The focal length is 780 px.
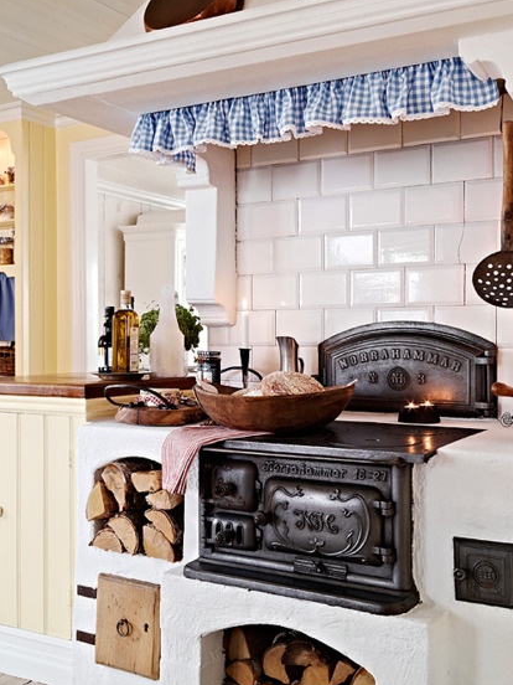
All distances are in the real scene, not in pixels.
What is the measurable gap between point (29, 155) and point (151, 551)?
3.16 m

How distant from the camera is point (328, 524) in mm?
1794

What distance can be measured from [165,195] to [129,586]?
198 inches

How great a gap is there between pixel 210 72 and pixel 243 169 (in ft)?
2.38

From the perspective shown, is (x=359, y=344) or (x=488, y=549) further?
(x=359, y=344)

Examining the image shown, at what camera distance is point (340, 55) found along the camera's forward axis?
195cm

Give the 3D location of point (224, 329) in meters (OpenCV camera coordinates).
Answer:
(-0.12, -0.05, 2.85)

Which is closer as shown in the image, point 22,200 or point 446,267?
point 446,267

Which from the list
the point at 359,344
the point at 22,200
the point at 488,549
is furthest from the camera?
the point at 22,200

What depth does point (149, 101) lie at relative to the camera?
234cm

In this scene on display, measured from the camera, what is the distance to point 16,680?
249 centimetres

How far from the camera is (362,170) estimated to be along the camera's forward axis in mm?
2586

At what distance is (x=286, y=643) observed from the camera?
6.56ft

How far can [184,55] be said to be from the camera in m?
2.06

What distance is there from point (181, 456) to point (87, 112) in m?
1.19

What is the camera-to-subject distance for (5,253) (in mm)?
4815

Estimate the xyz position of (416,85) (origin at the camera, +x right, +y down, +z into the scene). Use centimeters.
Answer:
(42, -67, 202)

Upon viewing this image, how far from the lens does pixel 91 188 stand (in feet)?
15.5

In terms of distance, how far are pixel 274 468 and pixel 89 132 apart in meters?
3.30

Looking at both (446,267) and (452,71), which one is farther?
(446,267)

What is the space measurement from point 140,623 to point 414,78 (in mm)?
1662

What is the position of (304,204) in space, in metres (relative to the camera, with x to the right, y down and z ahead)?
(0.17, -0.48, 2.70)

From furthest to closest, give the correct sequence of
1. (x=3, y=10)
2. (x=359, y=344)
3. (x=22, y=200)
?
(x=22, y=200) → (x=3, y=10) → (x=359, y=344)
